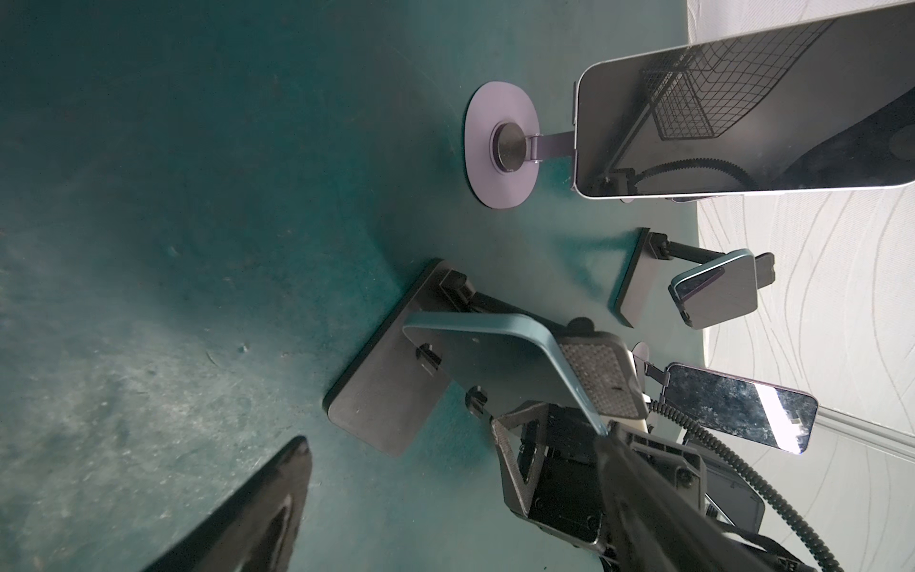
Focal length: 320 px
Assuming the gripper does not move, does the smooth teal phone at (494, 356) need to slide leftward to line up with it? True or false?
true
If the goal is to move the gripper toward the matte black hinged phone stand at (377, 401), is the correct sideways direction left or right?
left
The matte black hinged phone stand at (377, 401) is the goal; which way does the smooth teal phone at (494, 356) move relative to the camera: farther or closer?
farther
